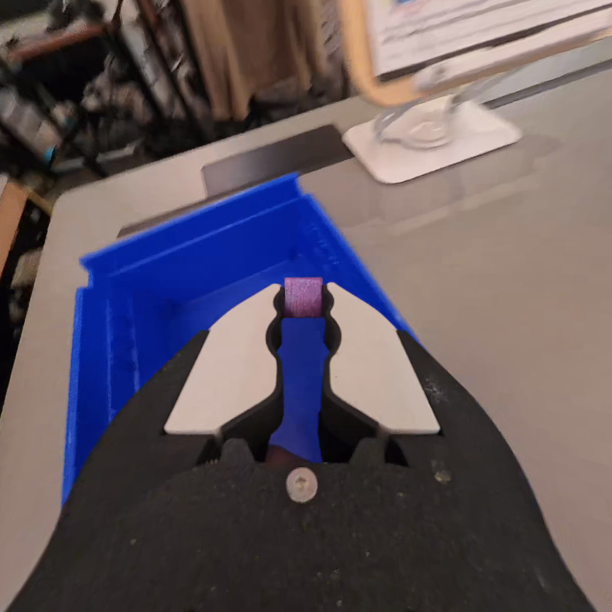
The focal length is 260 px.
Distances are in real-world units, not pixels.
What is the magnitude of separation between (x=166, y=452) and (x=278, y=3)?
5.905 ft

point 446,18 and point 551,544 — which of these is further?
point 446,18

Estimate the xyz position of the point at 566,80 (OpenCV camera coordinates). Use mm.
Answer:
(444, -384, 438)

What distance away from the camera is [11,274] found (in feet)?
1.437

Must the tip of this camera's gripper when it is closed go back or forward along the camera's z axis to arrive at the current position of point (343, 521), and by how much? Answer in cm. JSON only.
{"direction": "back", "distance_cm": 9.9}

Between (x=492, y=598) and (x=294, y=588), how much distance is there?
0.029m

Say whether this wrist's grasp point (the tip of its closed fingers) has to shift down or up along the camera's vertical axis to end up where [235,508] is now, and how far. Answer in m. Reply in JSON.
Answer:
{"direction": "down", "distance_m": 0.046}

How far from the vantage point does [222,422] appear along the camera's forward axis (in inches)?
2.50

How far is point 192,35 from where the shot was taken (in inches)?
42.70

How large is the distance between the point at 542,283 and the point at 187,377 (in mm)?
344

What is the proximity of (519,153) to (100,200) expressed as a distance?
0.674 m

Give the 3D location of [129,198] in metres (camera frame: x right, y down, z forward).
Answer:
(-0.305, -0.186, 0.444)

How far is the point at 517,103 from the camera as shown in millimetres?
425

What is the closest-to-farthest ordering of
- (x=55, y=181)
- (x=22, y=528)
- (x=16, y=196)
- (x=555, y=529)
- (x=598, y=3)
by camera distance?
(x=555, y=529), (x=22, y=528), (x=598, y=3), (x=16, y=196), (x=55, y=181)

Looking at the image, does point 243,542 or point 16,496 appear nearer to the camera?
point 243,542

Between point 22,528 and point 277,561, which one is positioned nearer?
point 277,561

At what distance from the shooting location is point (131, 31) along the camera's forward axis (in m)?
1.781

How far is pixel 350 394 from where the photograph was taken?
0.071 m

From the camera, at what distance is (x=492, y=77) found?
0.354 meters

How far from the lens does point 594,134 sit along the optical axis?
365 mm

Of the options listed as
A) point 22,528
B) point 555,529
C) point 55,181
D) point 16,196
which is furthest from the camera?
point 55,181

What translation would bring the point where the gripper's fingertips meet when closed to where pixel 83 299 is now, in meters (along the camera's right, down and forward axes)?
(-0.181, 0.004, 0.067)

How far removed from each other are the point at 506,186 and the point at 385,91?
21.3 cm

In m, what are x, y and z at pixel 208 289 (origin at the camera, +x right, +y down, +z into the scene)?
(-0.118, -0.020, 0.313)

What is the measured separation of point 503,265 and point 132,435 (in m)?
0.352

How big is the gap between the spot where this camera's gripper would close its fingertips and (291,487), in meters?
0.104

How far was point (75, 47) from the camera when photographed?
1.449 metres
